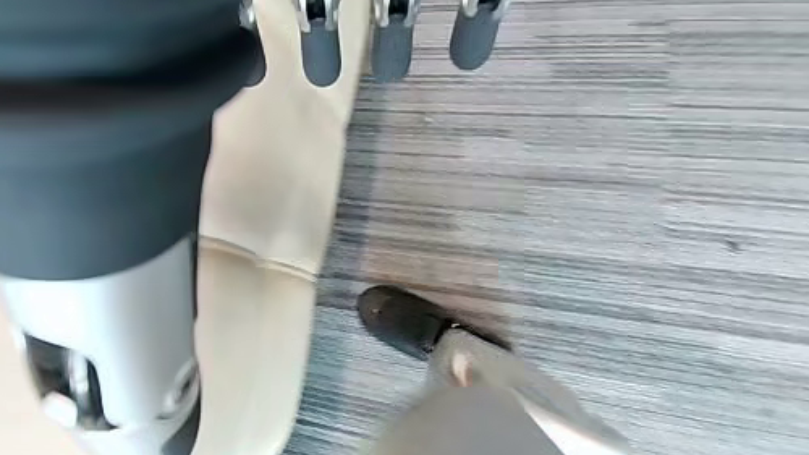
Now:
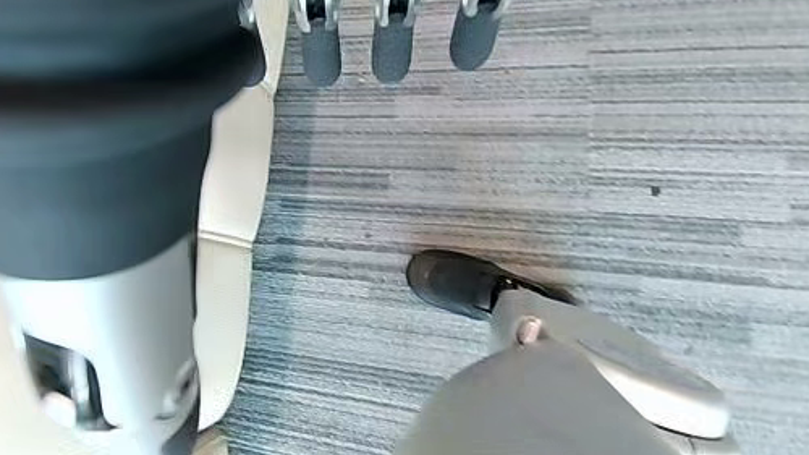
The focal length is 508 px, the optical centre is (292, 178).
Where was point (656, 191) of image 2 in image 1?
[733, 247]
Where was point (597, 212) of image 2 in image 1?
[673, 265]
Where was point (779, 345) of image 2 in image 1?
out of view
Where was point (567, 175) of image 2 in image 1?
[641, 226]
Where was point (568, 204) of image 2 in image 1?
[642, 255]
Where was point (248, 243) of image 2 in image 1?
[313, 277]
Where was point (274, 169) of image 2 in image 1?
[337, 203]
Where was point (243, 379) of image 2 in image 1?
[295, 419]
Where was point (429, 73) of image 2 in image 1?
[499, 116]
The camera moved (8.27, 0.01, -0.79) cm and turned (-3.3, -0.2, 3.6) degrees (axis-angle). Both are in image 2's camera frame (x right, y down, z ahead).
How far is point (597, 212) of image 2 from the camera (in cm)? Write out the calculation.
Same point in image 1: (673, 265)
Lens distortion: small
Corrected for the turn = (673, 265) rotated by (3.3, 0.2, -3.6) degrees = (677, 211)
Parallax in x = 677 − 597 = 80 px
Pixels from centre = 677 − 292 = 385 px
Depth = (focal length × move right − pixels from centre × move ahead) ÷ parallax = (508 × 8.27 − 385 × (-0.79)) ÷ 80 = (4201.16 − (-304.15)) ÷ 80 = 4505.31 ÷ 80 = 56.3 cm
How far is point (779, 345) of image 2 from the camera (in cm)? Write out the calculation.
Same point in image 1: out of view, so can't triangulate
Estimated depth ≈ 49.7 cm
